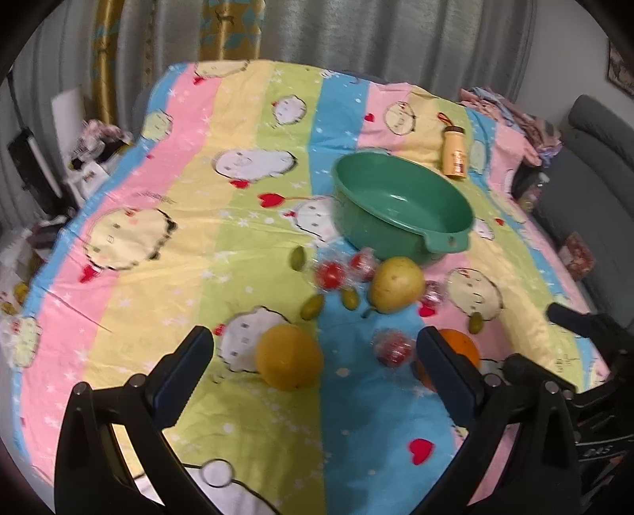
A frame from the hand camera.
What depth would a depth sensor at the camera report for the yellow citrus at (x=287, y=357) in cm? Number only. Answer: 16.4
Judging by depth only, is the spot at (x=407, y=420) nearer to the viewer than the spot at (x=151, y=281)? Return a boolean. Answer: True
please estimate depth for the spot at (x=263, y=300)
[cm] Number only. Answer: 24.5
Is the spot at (x=324, y=111) farther from the camera than the spot at (x=442, y=87)? Return a boolean. Answer: False
Give me the range from the camera to the spot at (x=413, y=423). [cm] Number only. Answer: 16.6
How far into the scene is the spot at (x=214, y=369), counting from the camera in cm? Number only. Answer: 18.1
